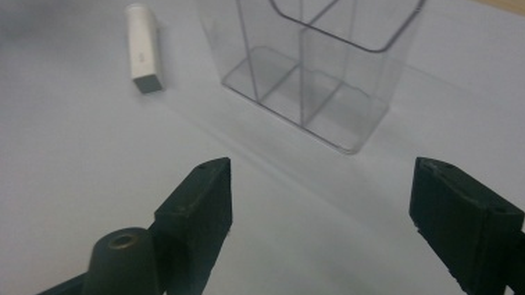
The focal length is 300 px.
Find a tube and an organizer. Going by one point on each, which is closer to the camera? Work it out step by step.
Tube: pixel (143, 49), depth ≈ 24.1 cm
Organizer: pixel (322, 59), depth ≈ 15.3 cm
Depths: 15.3 < 24.1
Closer: organizer
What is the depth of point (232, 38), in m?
0.188
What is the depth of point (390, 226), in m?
0.181
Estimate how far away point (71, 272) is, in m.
0.169
